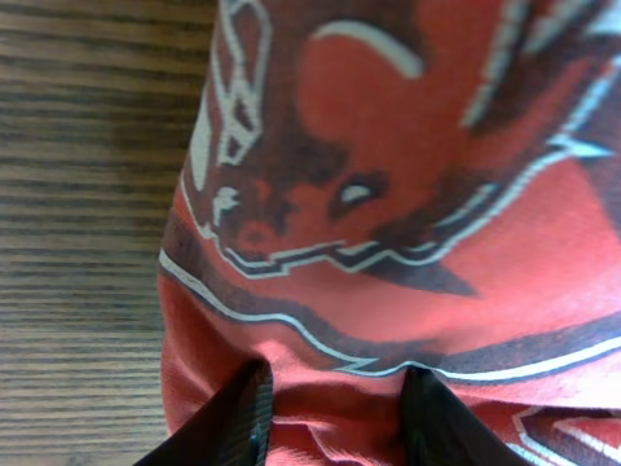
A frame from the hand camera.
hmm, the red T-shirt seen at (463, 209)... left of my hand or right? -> Right, that's it.
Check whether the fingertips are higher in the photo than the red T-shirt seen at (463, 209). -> No.
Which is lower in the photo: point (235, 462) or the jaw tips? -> In the photo, point (235, 462) appears lower than the jaw tips.
